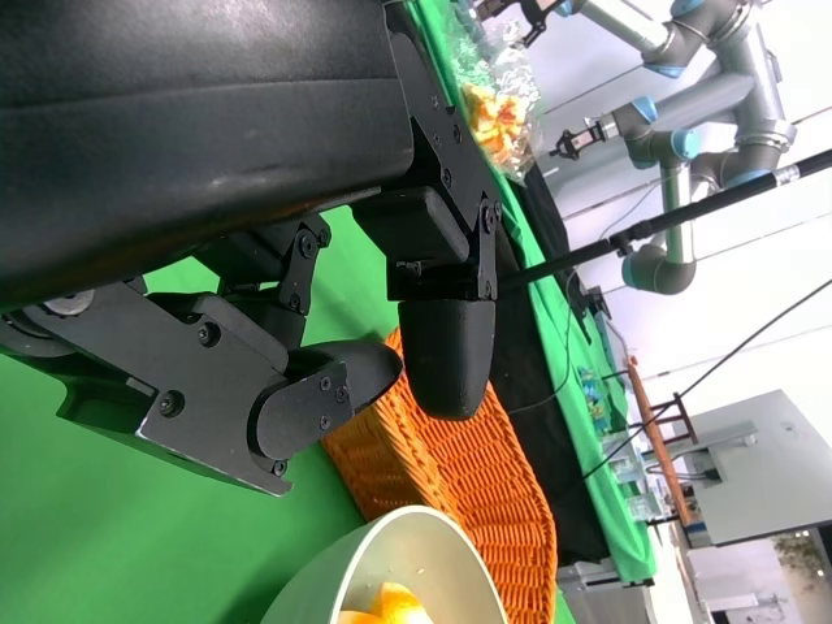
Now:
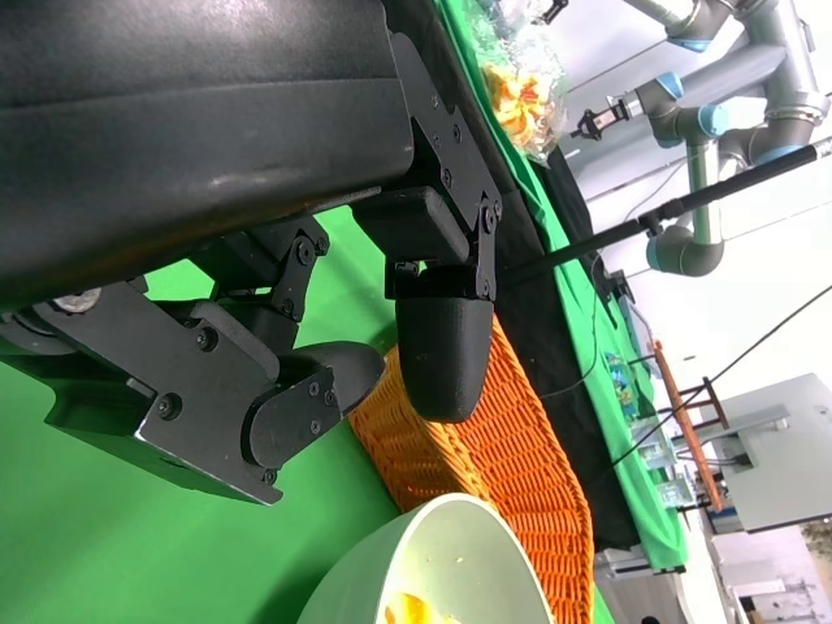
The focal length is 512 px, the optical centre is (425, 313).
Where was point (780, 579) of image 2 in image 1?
[753, 593]
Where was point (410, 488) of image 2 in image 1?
[375, 499]
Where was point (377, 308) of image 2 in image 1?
[349, 323]
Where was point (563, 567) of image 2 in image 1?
[526, 578]
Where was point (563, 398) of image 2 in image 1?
[536, 412]
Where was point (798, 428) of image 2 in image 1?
[766, 444]
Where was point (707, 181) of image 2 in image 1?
[680, 202]
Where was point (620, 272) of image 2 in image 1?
[597, 288]
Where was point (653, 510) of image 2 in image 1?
[622, 523]
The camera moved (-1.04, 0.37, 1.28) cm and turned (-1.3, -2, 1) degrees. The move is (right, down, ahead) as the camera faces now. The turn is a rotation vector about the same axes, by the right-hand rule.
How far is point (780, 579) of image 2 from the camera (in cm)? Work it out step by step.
In image 1: (753, 593)
Lens distortion: small
Corrected for the turn = (753, 593) rotated by (1.3, 2, -1) degrees = (779, 578)
Shift in x = 779 − 780 = -1 px, too small to triangulate
Depth ≈ 536.8 cm
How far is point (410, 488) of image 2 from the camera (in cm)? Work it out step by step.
In image 1: (375, 499)
Lens distortion: small
Corrected for the turn = (375, 499) rotated by (1.3, 2, -1) degrees = (396, 486)
Shift in x = 396 − 410 = -14 px
Pixels from centre = 396 − 425 = -29 px
Depth = (focal length × move right − pixels from centre × move ahead) ÷ shift = (512 × (-1.04) − (-29) × 1.28) ÷ (-14) = (-532.48 − (-37.12)) ÷ (-14) = -495.36 ÷ (-14) = 35.4 cm
